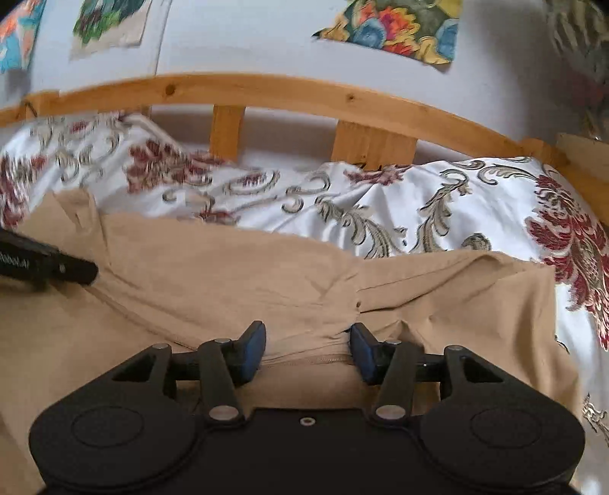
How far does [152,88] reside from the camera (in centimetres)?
36.4

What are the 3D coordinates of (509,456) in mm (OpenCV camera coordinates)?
(40, 38, 35)

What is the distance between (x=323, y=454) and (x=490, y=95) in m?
0.58

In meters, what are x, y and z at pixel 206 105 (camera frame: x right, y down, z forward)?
(-0.165, -0.254, 0.391)

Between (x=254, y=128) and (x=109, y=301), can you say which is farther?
(x=254, y=128)

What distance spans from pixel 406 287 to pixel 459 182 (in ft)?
0.63

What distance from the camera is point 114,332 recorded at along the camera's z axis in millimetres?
121

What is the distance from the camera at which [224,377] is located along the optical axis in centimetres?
6.9

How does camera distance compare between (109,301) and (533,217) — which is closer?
(109,301)

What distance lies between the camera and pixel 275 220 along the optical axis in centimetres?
26.4

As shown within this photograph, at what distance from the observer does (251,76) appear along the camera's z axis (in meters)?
0.36

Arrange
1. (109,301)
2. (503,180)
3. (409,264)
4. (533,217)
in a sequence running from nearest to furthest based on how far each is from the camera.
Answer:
(109,301) → (409,264) → (533,217) → (503,180)

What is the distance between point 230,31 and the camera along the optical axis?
0.37m

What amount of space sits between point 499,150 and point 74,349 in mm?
553

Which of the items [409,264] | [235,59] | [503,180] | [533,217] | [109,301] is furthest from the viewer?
[235,59]

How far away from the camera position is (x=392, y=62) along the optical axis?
37.9 centimetres

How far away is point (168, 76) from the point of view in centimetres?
35.7

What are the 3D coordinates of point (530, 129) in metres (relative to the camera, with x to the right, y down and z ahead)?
(0.437, -0.260, 0.385)

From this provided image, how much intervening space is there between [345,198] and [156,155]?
302 millimetres

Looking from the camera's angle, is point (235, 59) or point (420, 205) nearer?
point (420, 205)

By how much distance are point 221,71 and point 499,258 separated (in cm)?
50.1

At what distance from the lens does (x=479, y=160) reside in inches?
12.27

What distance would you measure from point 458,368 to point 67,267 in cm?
19.7
